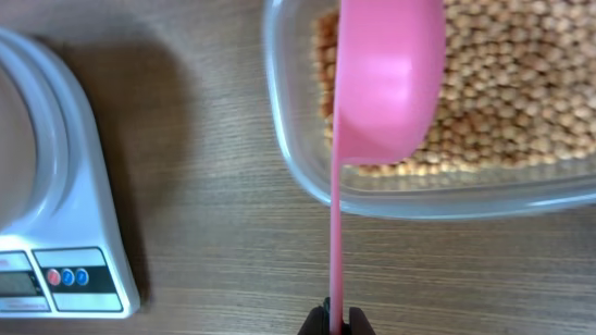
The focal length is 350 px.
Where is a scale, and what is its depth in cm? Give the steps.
Location: (62, 271)
Endpoints: (66, 67), (66, 318)
Span in the image = 318 - 67 = 251 px
Real span ≈ 19.4 cm
Distance = focal length × real span / span in the image = 350 × 19.4 / 251 = 27.1 cm
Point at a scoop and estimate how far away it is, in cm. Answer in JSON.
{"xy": [390, 50], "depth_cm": 10.9}
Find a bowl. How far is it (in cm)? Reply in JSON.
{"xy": [499, 191], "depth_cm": 14.1}
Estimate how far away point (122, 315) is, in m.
0.268
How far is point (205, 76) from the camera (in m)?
0.234
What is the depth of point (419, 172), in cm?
17.6
